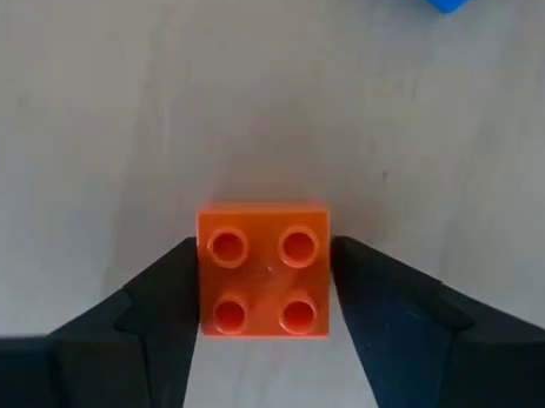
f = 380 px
* **jaw tip to the orange block distance:** 1.6 centimeters
